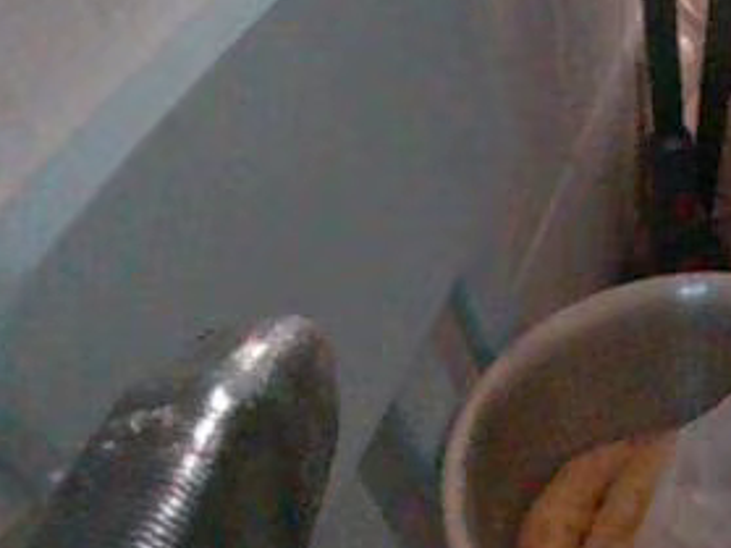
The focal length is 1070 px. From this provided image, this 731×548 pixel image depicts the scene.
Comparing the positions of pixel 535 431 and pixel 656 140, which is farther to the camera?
pixel 656 140

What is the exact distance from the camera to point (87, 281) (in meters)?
0.33

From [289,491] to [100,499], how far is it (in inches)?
0.86

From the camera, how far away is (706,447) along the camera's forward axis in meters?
0.56

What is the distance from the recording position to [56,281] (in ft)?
1.05

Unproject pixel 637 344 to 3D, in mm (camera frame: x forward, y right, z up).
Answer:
(610, 160, -42)

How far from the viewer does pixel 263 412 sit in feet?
0.27

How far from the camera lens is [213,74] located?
1.237 feet

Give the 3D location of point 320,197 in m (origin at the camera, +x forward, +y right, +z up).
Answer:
(0.442, -0.017, 0.030)

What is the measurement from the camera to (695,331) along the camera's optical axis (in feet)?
1.96

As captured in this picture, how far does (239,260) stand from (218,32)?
81mm

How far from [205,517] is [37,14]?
29.9 cm

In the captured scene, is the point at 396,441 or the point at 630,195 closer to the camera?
the point at 396,441

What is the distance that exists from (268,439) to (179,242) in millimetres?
290

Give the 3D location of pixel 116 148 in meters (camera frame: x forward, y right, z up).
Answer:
(0.349, -0.075, 0.038)

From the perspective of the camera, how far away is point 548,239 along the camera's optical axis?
0.80 m

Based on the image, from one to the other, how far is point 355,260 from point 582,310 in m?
0.18

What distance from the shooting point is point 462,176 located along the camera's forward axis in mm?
575

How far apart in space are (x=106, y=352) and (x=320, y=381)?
254 millimetres

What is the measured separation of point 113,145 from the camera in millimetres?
350
